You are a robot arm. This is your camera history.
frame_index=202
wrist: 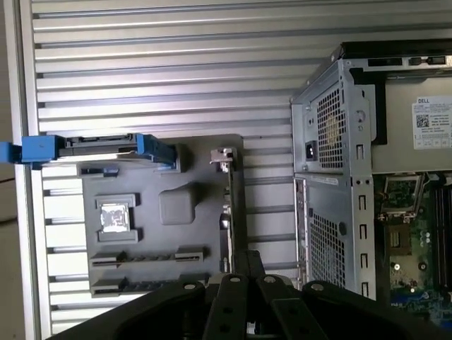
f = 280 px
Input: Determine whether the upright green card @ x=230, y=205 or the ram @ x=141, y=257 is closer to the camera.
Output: The upright green card
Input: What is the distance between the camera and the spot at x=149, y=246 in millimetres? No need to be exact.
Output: ~371 millimeters
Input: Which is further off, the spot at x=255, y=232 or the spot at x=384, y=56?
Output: The spot at x=255, y=232
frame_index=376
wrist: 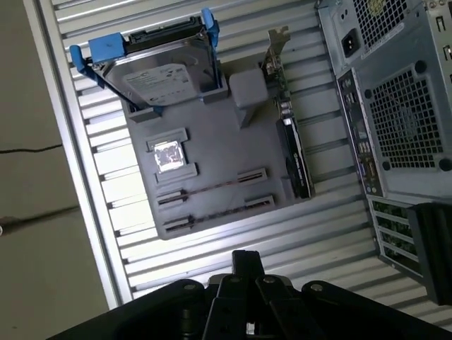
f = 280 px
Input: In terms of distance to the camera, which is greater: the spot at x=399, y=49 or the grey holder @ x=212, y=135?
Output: The grey holder @ x=212, y=135
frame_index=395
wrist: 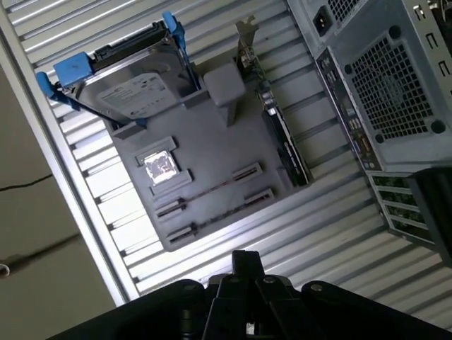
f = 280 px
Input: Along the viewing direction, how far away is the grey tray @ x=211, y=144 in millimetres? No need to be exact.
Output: ~362 millimeters
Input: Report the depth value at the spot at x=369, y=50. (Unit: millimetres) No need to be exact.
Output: ~253 millimeters
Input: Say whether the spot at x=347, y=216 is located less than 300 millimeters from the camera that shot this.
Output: No
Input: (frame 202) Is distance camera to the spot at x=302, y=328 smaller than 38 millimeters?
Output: No
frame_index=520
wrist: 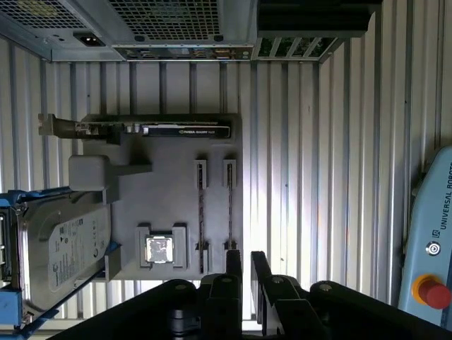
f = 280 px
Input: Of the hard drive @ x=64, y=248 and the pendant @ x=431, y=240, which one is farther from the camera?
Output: The pendant
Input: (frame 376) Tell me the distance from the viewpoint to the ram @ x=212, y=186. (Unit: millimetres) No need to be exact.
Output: ~370 millimeters
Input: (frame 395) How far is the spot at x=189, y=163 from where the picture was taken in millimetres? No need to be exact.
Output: ~363 millimeters
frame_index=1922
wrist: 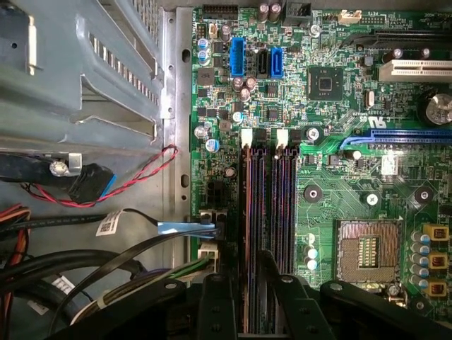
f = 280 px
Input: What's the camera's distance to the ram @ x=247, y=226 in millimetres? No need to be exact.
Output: ~173 millimeters
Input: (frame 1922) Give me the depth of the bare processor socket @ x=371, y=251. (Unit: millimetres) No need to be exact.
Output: ~187 millimeters
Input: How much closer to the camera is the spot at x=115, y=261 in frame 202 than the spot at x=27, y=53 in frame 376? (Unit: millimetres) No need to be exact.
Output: 820 millimeters
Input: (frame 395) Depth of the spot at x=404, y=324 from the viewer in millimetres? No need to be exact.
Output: ~83 millimeters
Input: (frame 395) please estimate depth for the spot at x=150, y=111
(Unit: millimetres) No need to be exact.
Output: ~336 millimeters
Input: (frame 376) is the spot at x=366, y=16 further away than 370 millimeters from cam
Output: No
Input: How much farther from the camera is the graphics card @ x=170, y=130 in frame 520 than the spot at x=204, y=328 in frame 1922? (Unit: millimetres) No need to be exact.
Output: 207 millimeters
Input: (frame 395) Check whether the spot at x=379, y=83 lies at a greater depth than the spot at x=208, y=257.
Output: No
